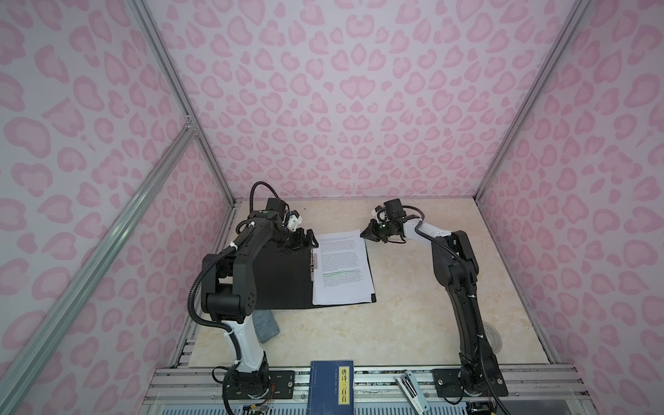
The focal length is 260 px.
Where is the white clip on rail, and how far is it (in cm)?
(407, 379), 73.7 cm
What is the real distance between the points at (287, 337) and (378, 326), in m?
0.300
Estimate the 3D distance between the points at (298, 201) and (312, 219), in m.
0.134
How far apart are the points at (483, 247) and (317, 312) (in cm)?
72.0
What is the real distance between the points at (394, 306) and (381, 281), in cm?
10.0
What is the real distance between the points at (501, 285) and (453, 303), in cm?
41.2
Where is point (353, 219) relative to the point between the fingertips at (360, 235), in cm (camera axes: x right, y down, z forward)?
-2.6, -6.8, 8.7
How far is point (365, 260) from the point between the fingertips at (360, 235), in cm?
11.6
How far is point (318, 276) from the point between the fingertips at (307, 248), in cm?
11.9
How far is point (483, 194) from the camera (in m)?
1.224
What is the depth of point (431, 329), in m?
0.859
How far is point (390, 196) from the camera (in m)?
1.264
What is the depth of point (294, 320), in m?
0.873
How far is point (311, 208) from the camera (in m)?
1.196
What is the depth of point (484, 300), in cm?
91.6
